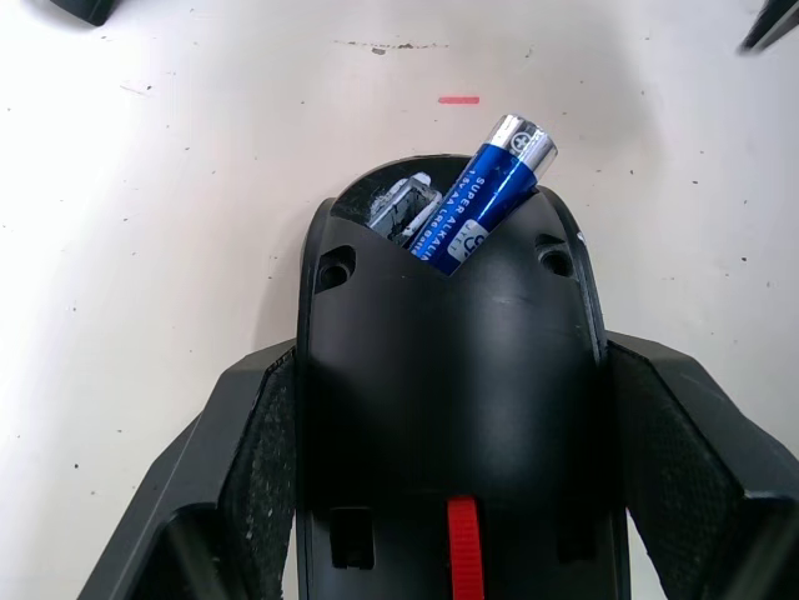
Operator: Width across the blue battery, please. (in centimetres)
Robot: 1.2 cm, roughly.
